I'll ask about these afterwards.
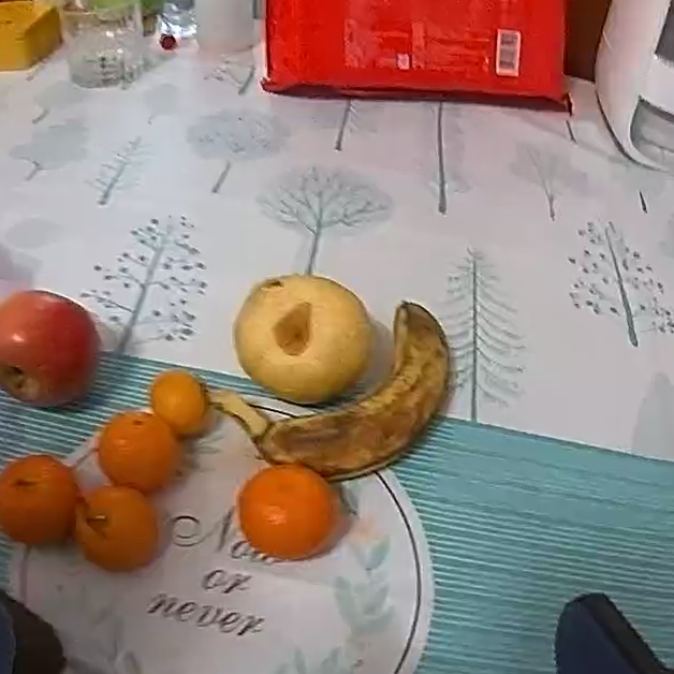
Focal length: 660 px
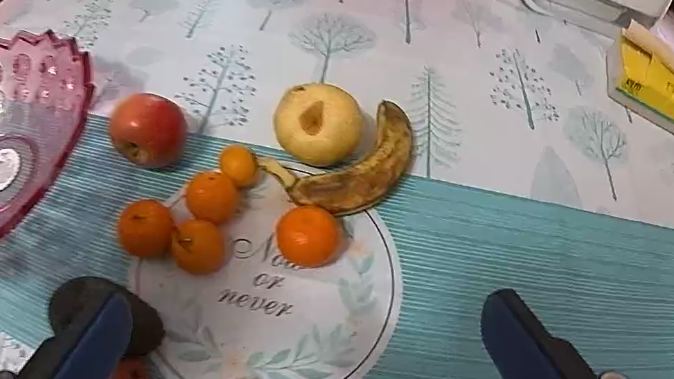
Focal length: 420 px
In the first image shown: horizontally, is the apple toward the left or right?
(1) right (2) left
2
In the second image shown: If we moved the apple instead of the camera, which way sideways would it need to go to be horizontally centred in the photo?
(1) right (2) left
1
